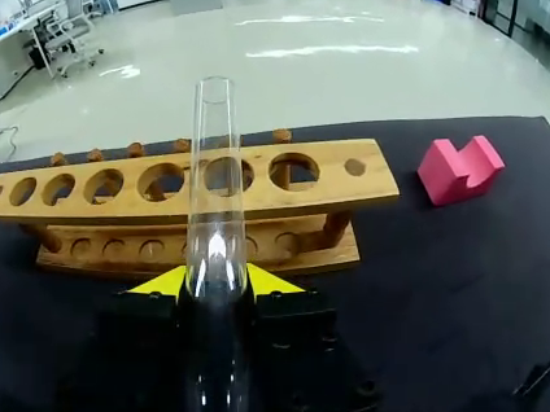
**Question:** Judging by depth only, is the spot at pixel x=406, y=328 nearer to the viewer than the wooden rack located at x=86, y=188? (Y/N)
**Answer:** N

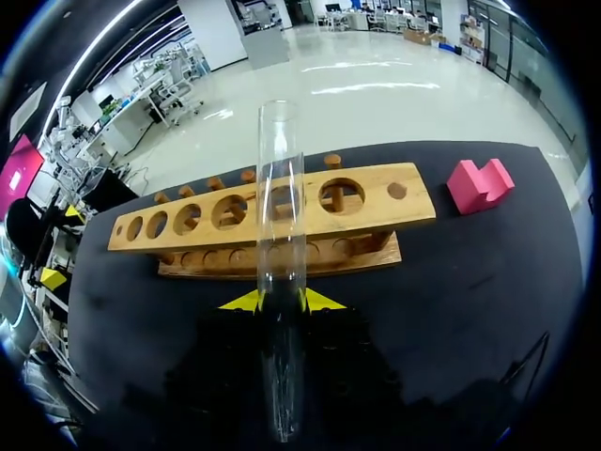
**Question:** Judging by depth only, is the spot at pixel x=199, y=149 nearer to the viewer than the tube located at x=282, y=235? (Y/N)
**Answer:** N

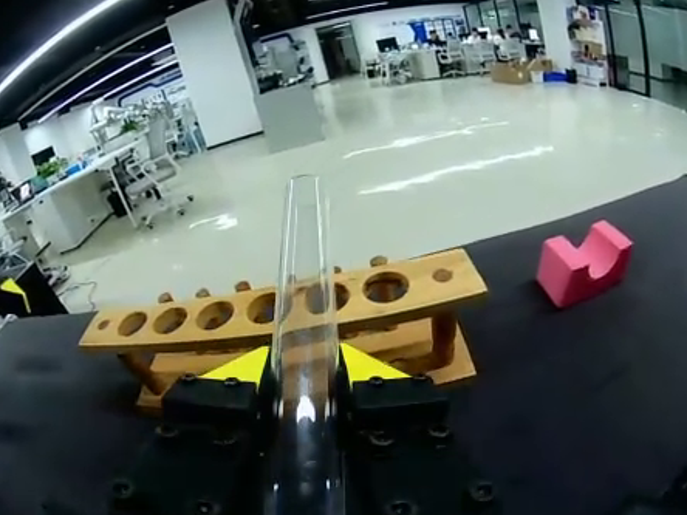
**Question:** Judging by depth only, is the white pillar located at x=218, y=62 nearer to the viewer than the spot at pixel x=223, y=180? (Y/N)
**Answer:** N

